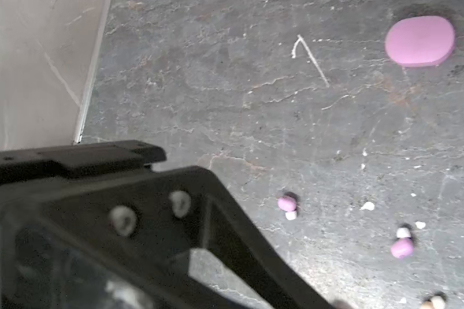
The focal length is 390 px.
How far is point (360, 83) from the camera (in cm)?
40.5
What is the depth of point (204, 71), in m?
0.513
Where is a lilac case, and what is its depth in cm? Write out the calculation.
Pixel: (419, 38)
Opposite edges: (385, 43), (453, 39)
Size in pixels = √((453 − 385)² + (43 − 39)²) = 68 px
True size ≈ 5.9 cm
Depth = focal length × true size / size in pixels = 390 × 5.9 / 68 = 33.8 cm
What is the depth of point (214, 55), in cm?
50.6
